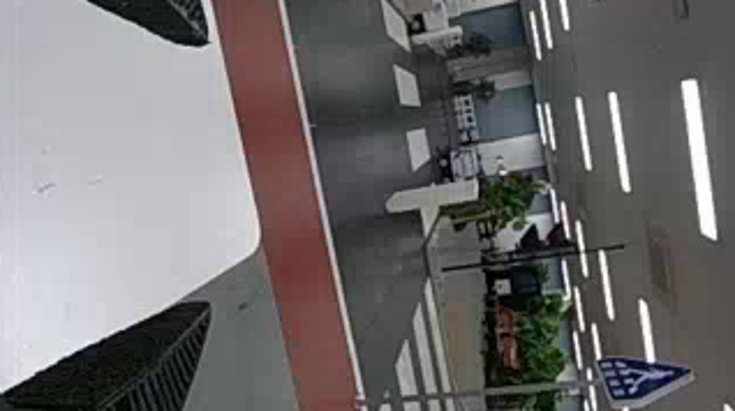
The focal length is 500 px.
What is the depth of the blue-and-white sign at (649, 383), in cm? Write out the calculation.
Actual size ≈ 45.8 cm
Edge pixels: (604, 383), (689, 383)
Size in the image = 689 - 604 = 85 px
Depth = focal length * actual size / size in the image = 500 * 45.8 / 85 = 269.4 cm
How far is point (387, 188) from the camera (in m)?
5.141
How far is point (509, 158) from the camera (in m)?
10.069
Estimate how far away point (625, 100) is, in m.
5.722
